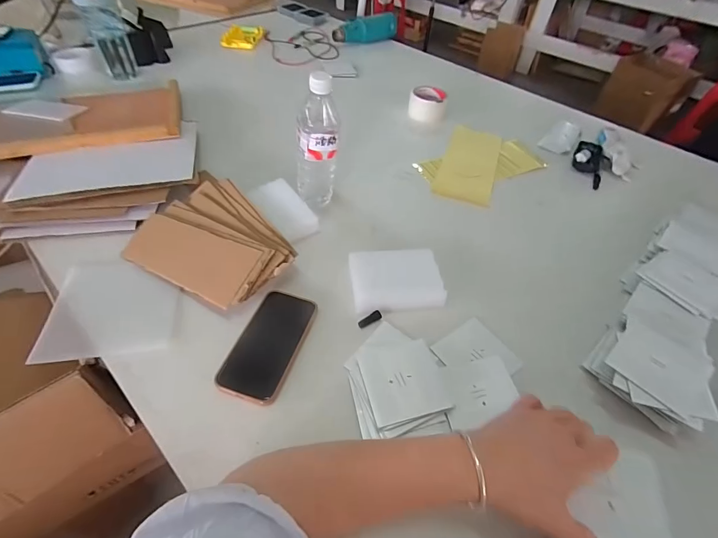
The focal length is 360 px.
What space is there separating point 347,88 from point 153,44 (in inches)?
21.27

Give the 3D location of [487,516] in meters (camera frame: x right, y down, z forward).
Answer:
(0.107, 0.207, 0.300)

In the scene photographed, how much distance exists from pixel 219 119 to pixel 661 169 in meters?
1.056

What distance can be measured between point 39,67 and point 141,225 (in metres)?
0.672

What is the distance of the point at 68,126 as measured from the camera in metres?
0.708

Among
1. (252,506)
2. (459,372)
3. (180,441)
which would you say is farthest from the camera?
(459,372)

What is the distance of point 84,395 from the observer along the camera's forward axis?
2.111ft

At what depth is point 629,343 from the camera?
0.440m

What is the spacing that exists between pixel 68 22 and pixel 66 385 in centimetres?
111.2

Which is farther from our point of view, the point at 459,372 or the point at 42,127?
the point at 42,127

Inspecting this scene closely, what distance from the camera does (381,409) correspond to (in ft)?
1.324

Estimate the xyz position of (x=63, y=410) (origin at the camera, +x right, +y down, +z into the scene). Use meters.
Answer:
(-0.509, 0.244, 0.617)

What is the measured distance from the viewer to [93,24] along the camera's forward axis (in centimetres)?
85.0

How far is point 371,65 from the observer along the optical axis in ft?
3.497

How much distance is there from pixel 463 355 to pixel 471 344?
2.4 cm

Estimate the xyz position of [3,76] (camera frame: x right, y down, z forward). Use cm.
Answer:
(-83.3, -45.3, 84.0)

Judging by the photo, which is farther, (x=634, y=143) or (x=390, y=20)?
(x=390, y=20)

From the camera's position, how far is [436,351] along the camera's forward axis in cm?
48.1

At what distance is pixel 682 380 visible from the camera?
1.353 ft

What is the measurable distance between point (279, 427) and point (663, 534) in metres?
0.371

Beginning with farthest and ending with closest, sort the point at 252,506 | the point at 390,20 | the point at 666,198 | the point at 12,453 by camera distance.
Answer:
the point at 390,20, the point at 666,198, the point at 12,453, the point at 252,506

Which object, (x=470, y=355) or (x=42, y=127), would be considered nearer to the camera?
(x=470, y=355)

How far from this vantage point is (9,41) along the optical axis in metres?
0.840
